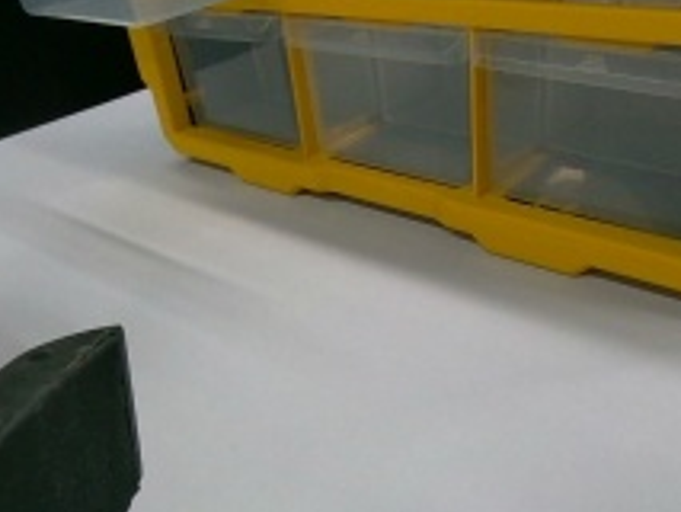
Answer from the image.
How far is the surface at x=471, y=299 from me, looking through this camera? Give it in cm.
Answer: approximately 31.6 cm
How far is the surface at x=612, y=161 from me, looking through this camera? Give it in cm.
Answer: approximately 29.9 cm
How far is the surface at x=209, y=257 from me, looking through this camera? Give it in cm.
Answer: approximately 38.7 cm
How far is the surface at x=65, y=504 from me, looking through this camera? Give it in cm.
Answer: approximately 7.5 cm
